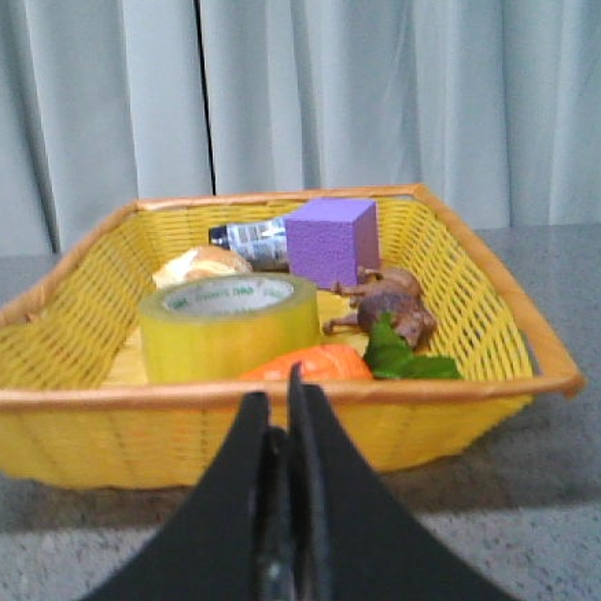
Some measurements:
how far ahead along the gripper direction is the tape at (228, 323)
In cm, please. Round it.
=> Roughly 23 cm ahead of the tips.
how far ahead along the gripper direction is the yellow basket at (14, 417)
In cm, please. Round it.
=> Roughly 14 cm ahead of the tips.
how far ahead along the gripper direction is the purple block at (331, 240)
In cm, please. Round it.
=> Roughly 41 cm ahead of the tips.
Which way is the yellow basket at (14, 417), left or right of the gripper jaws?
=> Left, I think.
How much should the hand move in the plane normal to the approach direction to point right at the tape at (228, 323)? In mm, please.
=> To line the gripper up with the tape at (228, 323) in its own frame, it should move 28 mm to the left and 92 mm down.
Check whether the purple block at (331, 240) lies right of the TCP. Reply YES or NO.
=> YES
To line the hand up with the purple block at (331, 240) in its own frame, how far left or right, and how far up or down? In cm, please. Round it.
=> The in-plane displacement from the gripper axis to the purple block at (331, 240) amounts to 4 cm to the right and 11 cm down.
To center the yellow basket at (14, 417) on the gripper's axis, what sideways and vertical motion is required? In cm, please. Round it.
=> The gripper should go 11 cm to the left and 9 cm down.
